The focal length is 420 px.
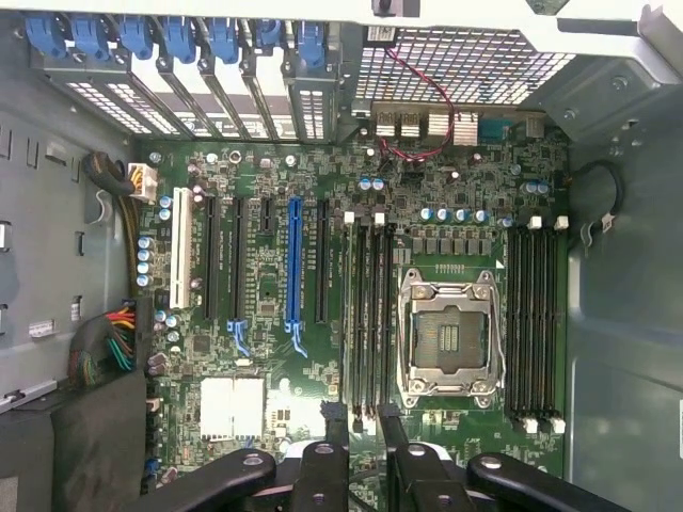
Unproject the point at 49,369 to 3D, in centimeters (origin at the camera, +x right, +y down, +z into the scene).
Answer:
(-15.7, 5.9, 22.5)

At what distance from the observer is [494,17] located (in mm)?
169

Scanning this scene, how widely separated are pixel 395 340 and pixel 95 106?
25.0 cm

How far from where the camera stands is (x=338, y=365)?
0.313 metres

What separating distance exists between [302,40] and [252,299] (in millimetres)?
184

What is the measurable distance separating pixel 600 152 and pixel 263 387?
288 millimetres

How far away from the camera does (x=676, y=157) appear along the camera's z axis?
222 mm

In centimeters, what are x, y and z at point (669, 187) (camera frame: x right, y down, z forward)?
(17.9, -4.0, 22.6)

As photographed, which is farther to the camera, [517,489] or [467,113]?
[467,113]

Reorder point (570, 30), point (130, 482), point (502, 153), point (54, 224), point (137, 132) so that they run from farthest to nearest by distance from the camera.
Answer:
point (502, 153) > point (137, 132) > point (130, 482) > point (54, 224) > point (570, 30)

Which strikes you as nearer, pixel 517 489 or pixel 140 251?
pixel 517 489

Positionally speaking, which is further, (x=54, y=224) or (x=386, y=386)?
(x=386, y=386)

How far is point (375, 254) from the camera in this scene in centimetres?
31.5

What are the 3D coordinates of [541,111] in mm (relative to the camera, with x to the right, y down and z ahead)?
(141, -105, 292)

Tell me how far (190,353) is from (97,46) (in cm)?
20.6

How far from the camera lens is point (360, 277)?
1.032ft

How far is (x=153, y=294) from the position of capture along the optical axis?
310mm

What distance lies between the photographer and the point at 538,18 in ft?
0.600

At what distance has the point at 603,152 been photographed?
27.9cm

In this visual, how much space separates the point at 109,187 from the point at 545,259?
12.11 inches

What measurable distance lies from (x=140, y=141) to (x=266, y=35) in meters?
0.162

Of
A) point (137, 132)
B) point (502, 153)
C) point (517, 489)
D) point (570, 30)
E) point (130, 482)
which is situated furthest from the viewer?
point (502, 153)

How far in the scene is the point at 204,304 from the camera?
0.303 meters
